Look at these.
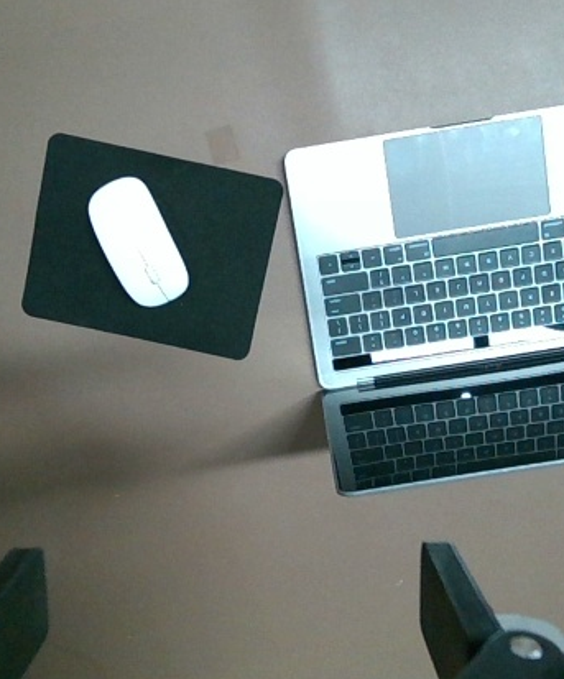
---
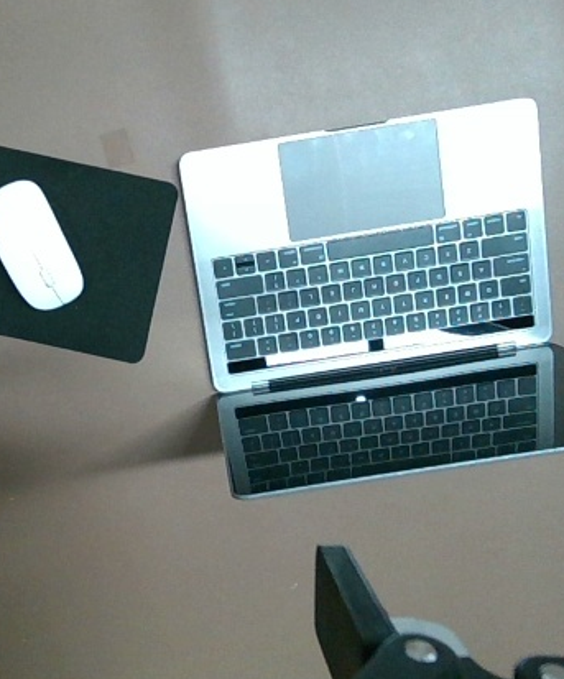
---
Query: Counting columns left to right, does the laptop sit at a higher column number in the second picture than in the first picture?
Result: no
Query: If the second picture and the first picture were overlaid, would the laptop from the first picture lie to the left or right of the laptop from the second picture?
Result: right
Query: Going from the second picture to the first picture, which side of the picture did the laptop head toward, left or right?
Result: right
